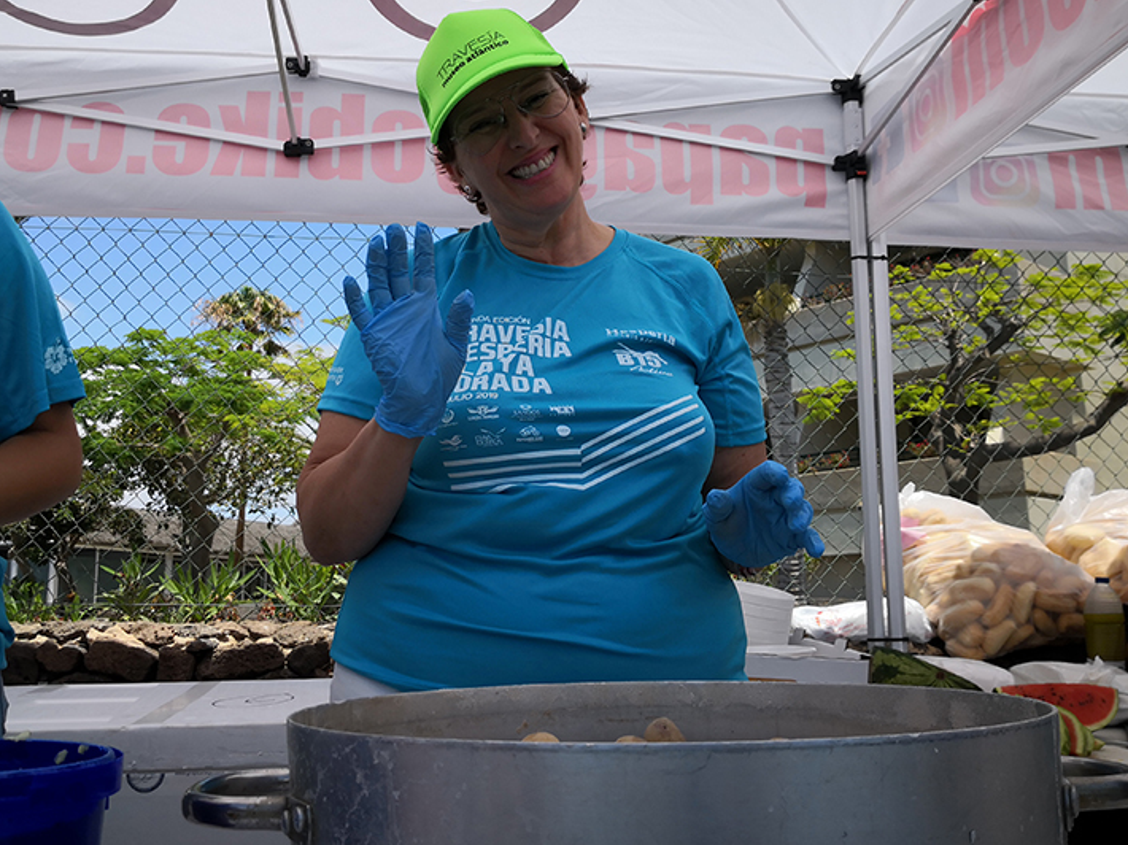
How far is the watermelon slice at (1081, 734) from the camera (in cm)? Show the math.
Opposite edges: (1057, 707), (1099, 749)
True size ≈ 13.7 cm
Size in the image = sqrt((1099 - 1057)^2 + (749 - 707)^2) = 59 px
Focal length ≈ 1050 px
Distance = focal length * true size / size in the image = 1050 * 13.7 / 59 = 243.8 cm
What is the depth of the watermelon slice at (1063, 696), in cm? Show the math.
Opposite edges: (996, 689), (1117, 704)
True size ≈ 32.5 cm
Size in the image = sqrt((1117 - 996)^2 + (704 - 689)^2) = 122 px
Distance = focal length * true size / size in the image = 1050 * 32.5 / 122 = 279.7 cm
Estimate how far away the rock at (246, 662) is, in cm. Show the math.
Opposite edges: (200, 663), (284, 658)
True size ≈ 31.6 cm
Size in the image = sqrt((284 - 200)^2 + (663 - 658)^2) = 84 px
Distance = focal length * true size / size in the image = 1050 * 31.6 / 84 = 395.0 cm
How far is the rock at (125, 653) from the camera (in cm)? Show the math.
Opposite edges: (84, 656), (158, 656)
True size ≈ 27.1 cm
Size in the image = 158 - 84 = 74 px
Distance = focal length * true size / size in the image = 1050 * 27.1 / 74 = 384.5 cm
